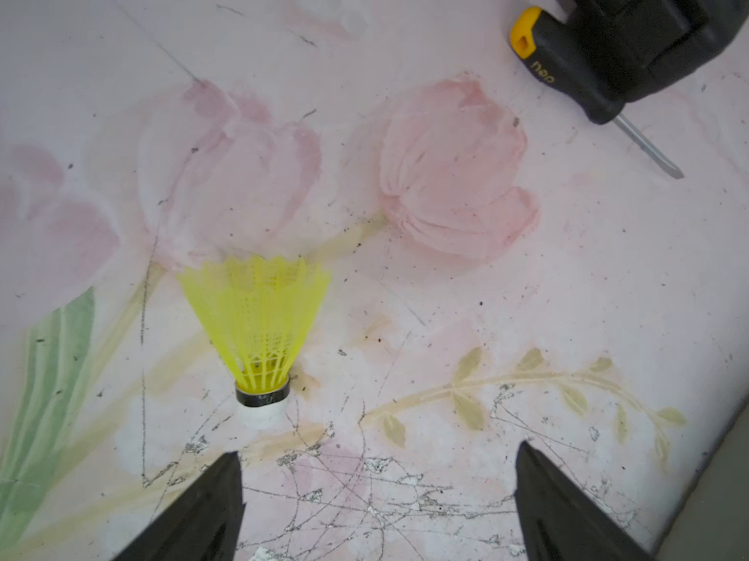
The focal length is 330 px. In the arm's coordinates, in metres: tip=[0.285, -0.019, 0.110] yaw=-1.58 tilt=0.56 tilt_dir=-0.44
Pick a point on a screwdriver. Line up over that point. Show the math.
Screwdriver: pixel (572, 65)
Spot straight below the gripper: (338, 384)
Offset right in the image ~ 0.140 m
Offset up in the image ~ 0.179 m
Image right, in the arm's axes = (cos(yaw), sin(yaw)) = (cos(-1.58), sin(-1.58)) = (-0.009, -1.000)
Image up, in the arm's axes = (-sin(yaw), cos(yaw)) = (1.000, -0.009)
Move = offset right * image right + offset up * image up = 0.140 * (-0.009, -1.000) + 0.179 * (1.000, -0.009) = (0.178, -0.142) m
New position = tip + move = (0.285, -0.019) + (0.178, -0.142) = (0.463, -0.161) m
Distance to move = sqrt(0.178**2 + (-0.142)**2) = 0.228 m
Lined up already (within 0.02 m)? 0.228 >= 0.02, so no
